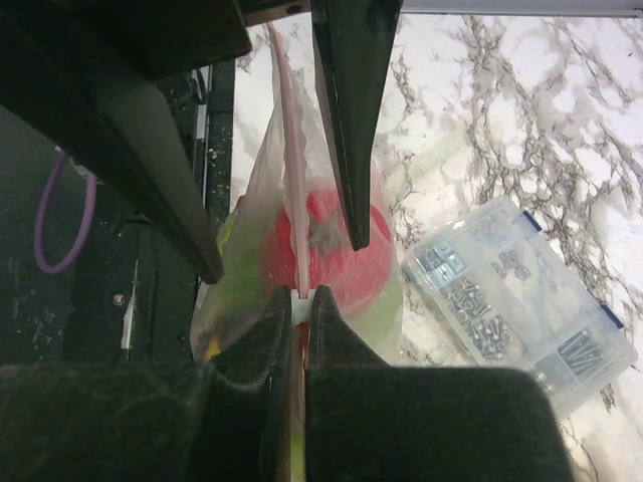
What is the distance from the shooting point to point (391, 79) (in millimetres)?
528

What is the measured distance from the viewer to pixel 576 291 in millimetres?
427

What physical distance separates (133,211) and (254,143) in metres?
0.160

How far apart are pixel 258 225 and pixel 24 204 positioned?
0.382m

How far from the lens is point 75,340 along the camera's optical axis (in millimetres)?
379

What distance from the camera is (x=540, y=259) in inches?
16.86

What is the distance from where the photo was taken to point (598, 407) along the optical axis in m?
0.387

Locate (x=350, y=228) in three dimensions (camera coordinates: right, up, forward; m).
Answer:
(0.009, 0.005, 0.137)

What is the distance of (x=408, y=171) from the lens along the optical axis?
0.476 meters

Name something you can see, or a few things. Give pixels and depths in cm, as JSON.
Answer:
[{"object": "red tomato", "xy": [337, 251], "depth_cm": 18.9}]

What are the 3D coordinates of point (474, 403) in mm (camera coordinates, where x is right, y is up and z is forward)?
(12, -13, 32)

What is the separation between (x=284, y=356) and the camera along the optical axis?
85 mm

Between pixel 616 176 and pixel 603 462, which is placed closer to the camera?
pixel 603 462

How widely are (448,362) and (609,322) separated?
0.157 meters

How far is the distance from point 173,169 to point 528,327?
0.399 meters

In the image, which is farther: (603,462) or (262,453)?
(603,462)

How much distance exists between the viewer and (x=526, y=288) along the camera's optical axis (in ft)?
1.381

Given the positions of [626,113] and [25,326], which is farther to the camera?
[626,113]
